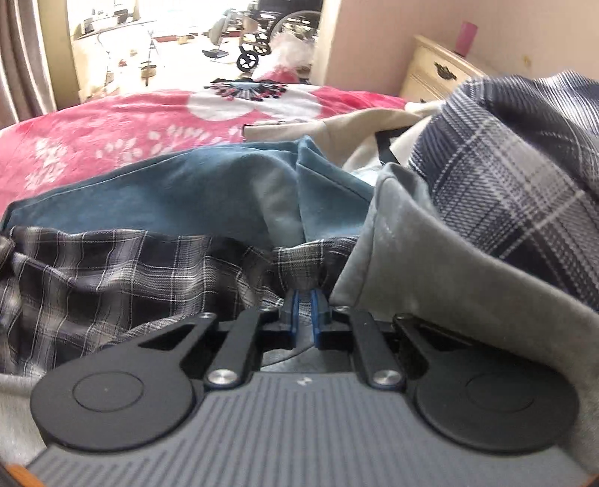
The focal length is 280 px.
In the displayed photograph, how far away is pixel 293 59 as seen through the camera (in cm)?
131.1

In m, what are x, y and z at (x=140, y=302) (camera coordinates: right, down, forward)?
(-0.115, 0.043, 0.169)

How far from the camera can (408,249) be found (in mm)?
81

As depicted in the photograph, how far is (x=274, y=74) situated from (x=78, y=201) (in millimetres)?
1417

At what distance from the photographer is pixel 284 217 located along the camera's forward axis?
19.5 cm

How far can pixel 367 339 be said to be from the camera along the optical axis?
0.07m

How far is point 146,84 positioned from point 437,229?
228.6cm

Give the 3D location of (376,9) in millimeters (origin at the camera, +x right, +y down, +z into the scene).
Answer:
(319, -1028, 905)

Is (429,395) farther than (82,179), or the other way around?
(82,179)

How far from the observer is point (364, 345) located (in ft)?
0.23

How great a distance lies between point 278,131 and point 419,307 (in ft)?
0.99

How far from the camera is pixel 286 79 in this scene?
53.60 inches

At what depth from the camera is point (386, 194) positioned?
9.0cm

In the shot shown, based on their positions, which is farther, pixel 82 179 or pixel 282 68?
pixel 282 68

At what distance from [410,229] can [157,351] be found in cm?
7.8

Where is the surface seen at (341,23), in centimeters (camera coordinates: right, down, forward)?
(16.4, -96.5, 96.8)

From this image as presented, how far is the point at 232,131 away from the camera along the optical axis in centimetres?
32.9

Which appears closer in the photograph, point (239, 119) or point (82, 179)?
point (82, 179)

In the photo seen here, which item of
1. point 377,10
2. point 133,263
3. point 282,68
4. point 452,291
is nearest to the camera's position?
point 452,291

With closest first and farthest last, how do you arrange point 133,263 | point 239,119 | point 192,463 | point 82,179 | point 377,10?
point 192,463 → point 133,263 → point 82,179 → point 239,119 → point 377,10

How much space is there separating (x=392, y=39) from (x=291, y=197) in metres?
1.28

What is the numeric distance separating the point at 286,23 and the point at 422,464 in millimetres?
1789

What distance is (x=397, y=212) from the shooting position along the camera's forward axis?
83 mm
